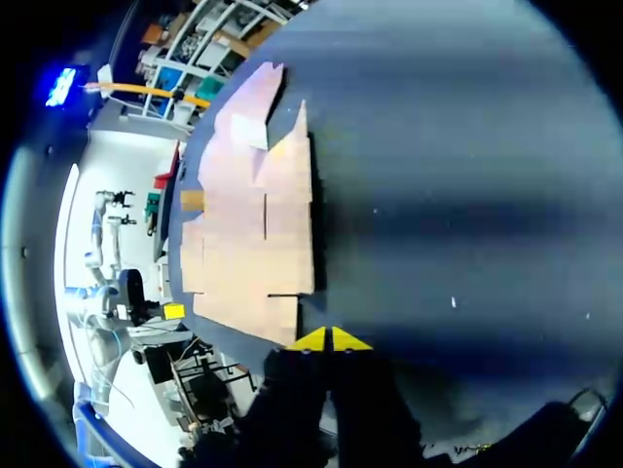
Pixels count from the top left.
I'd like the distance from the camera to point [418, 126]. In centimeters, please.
around 9.3 centimeters
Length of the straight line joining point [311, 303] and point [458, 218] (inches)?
around 4.1 inches
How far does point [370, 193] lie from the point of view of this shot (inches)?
around 4.4 inches
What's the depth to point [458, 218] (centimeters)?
around 8.2 centimeters
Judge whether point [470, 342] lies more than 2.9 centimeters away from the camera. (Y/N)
Y
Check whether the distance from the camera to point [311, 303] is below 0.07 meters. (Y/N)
N
